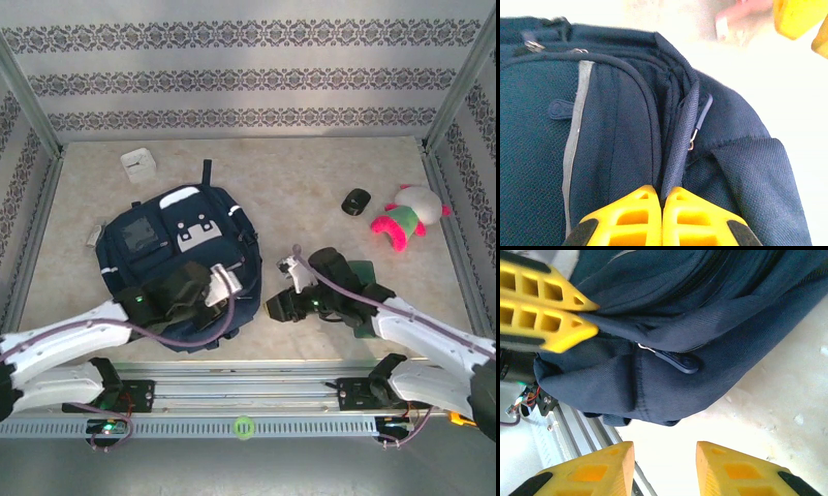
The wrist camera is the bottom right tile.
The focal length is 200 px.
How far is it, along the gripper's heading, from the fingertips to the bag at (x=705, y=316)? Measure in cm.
4.4cm
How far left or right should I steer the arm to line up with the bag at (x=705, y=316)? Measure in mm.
22mm right
